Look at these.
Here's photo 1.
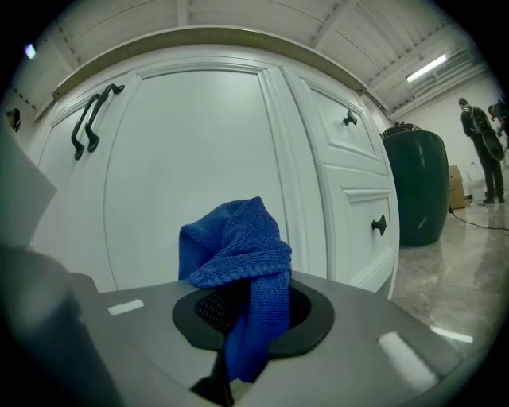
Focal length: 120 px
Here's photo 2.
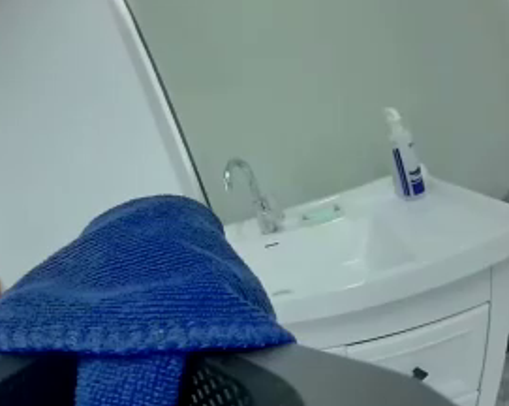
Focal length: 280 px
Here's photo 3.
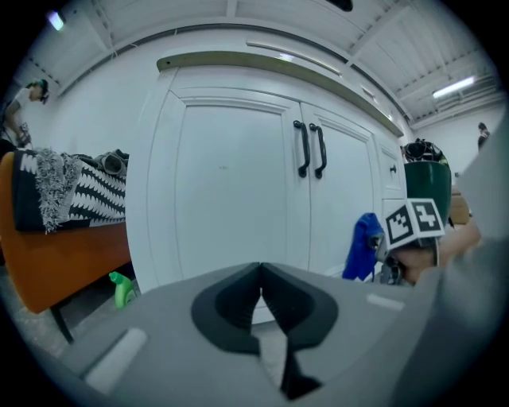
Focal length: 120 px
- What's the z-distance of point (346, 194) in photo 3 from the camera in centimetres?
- 24.2 centimetres
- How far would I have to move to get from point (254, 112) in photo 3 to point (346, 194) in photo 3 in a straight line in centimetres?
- 27.0 centimetres
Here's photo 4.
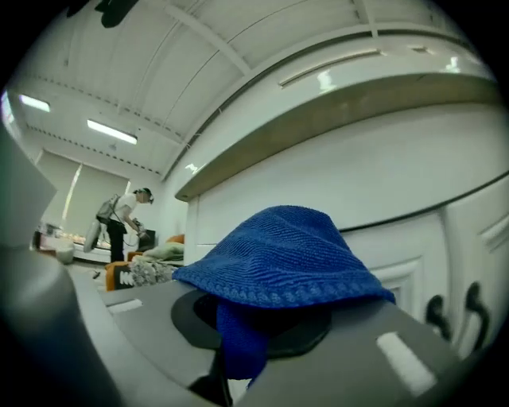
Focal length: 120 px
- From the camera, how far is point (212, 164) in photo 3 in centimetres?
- 18.5 centimetres
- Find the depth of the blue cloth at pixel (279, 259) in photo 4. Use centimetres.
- 7.1 centimetres
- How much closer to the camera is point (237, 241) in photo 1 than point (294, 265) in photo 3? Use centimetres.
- 13.0 centimetres
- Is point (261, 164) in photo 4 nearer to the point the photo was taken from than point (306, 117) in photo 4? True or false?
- false
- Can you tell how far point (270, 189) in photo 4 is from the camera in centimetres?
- 12.0 centimetres
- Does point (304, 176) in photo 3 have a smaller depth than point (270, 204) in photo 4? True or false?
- false
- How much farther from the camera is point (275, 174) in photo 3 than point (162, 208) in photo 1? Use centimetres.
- 11.8 centimetres
